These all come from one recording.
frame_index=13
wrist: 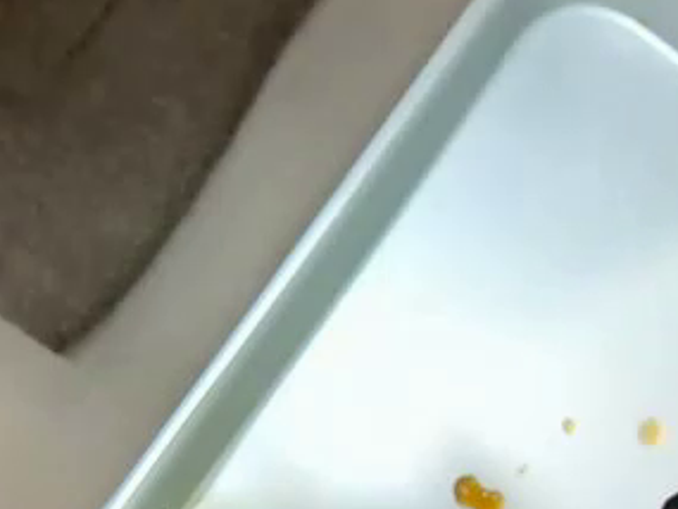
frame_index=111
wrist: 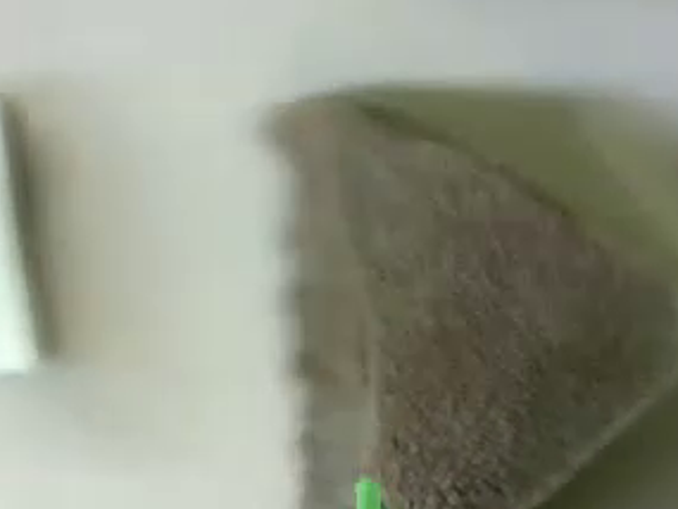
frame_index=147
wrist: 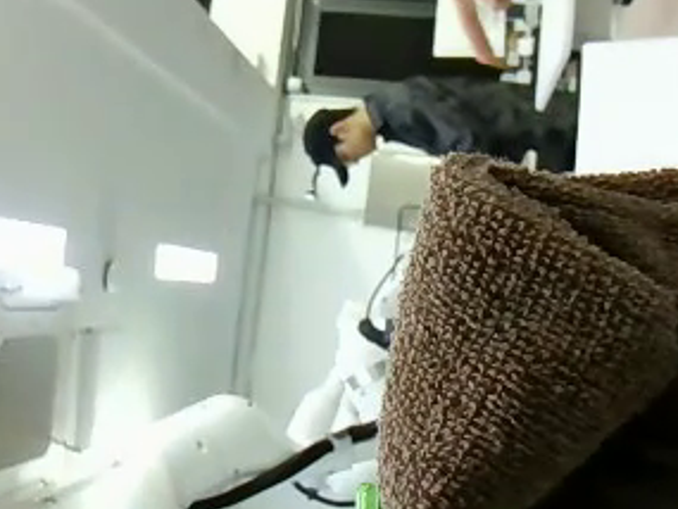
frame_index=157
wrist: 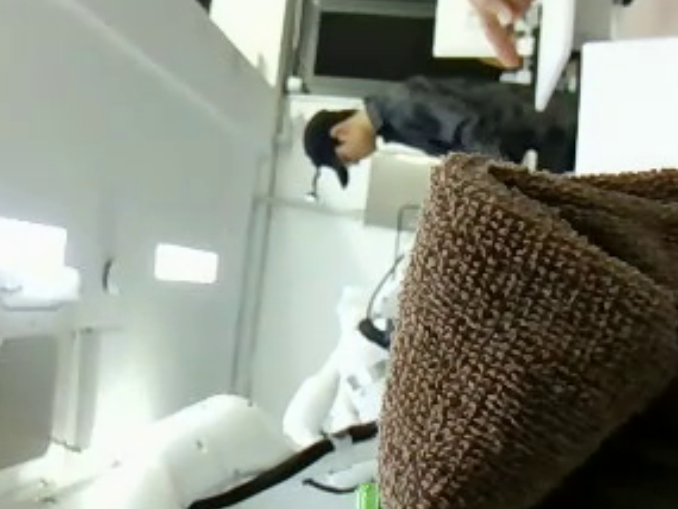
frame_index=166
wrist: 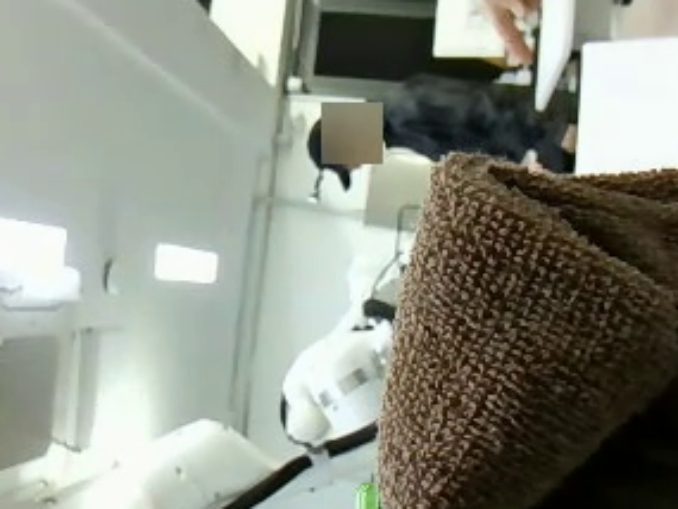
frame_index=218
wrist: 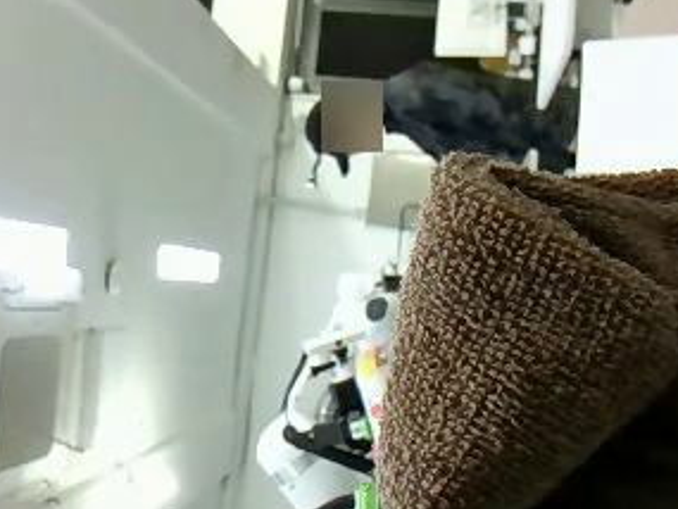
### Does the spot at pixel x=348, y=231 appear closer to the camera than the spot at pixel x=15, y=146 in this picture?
No.

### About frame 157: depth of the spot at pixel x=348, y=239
5.924 m.

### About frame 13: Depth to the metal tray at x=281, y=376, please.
0.242 m.

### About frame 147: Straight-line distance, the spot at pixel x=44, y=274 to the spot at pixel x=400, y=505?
3.241 m.

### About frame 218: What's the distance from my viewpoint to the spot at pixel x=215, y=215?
5.079 m.

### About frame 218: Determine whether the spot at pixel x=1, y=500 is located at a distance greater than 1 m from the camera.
Yes.

